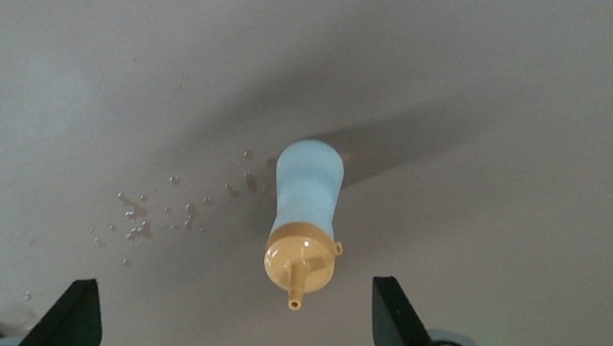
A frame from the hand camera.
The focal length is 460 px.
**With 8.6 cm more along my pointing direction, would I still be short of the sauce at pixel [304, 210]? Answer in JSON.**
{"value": true}

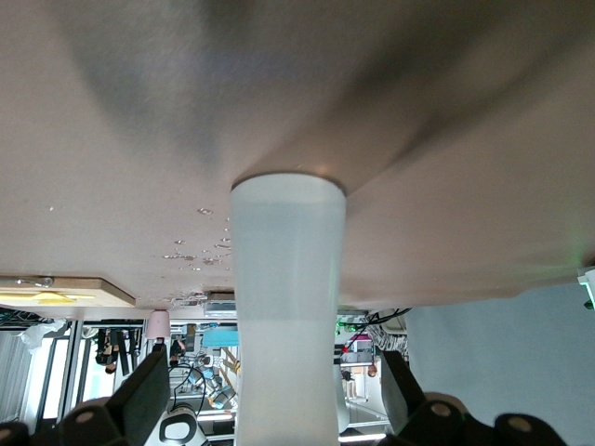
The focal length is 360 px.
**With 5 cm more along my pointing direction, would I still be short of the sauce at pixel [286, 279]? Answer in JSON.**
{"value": false}

